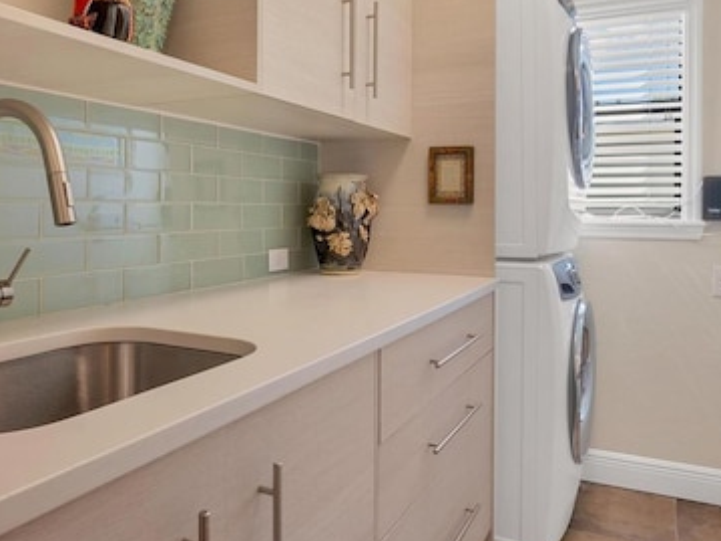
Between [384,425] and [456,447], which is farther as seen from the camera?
[456,447]

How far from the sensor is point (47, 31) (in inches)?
34.0

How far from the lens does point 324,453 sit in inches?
40.6

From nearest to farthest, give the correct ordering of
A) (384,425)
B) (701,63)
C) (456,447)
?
(384,425), (456,447), (701,63)

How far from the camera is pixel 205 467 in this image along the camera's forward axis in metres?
0.76

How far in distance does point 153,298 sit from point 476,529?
46.8 inches

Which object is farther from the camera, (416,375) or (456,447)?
(456,447)

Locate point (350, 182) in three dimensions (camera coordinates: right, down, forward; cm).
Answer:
(-4, -28, 208)

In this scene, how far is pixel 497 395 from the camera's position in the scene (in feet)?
7.27

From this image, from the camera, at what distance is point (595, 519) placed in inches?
104

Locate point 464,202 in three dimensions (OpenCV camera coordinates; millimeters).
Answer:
(330, -222, 2122)

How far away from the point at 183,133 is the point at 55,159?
2.28ft

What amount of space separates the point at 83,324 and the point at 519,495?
160 cm

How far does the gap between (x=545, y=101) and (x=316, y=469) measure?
1567 millimetres

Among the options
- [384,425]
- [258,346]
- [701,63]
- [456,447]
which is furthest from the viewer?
[701,63]

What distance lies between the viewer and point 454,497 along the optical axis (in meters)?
1.77

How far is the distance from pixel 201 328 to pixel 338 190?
0.99 metres

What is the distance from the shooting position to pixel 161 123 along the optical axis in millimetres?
1540

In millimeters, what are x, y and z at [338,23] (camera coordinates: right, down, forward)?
(-59, -638, 1657)

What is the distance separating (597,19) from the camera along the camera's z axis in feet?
9.49

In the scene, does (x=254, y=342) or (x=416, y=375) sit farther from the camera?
(x=416, y=375)

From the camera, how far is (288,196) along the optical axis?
2113mm

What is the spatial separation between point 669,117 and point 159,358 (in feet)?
8.07
